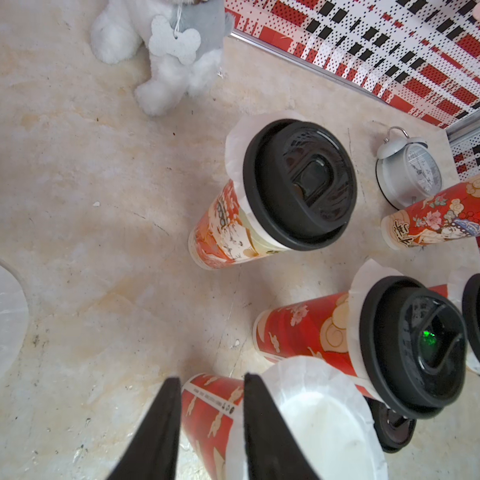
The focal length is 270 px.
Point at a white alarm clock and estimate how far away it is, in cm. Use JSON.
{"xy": [409, 170], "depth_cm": 47.8}
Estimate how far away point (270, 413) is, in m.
0.075
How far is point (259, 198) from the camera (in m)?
0.170
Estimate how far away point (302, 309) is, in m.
0.264
